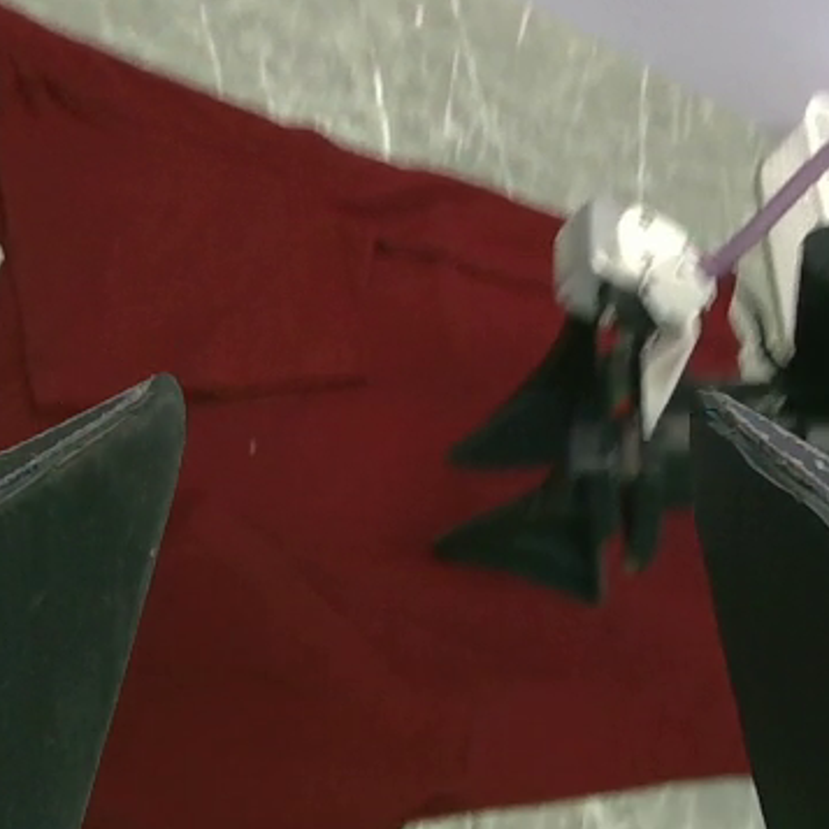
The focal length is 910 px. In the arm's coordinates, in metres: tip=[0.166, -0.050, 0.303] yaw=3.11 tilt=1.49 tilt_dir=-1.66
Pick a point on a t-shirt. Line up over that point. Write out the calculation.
T-shirt: at (344, 305)
Spot straight below the gripper: (7, 681)
Error right in the picture ≈ 0.126 m
Error up in the picture ≈ 0.225 m
Picture right, in the arm's axes = (cos(yaw), sin(yaw)) = (cos(3.11), sin(3.11)) = (-1.000, 0.032)
Picture up, in the arm's axes = (-sin(yaw), cos(yaw)) = (-0.032, -1.000)
Move = error right × picture right + error up × picture up = 0.126 × (-1.000, 0.032) + 0.225 × (-0.032, -1.000) = (-0.133, -0.221) m
Goal = tip + move = (0.166, -0.050) + (-0.133, -0.221) = (0.033, -0.271) m
Distance to move = √((-0.133)² + (-0.221)²) = 0.258 m
Lined up before moving (within 0.02 m)? 0.258 ≥ 0.02, so no
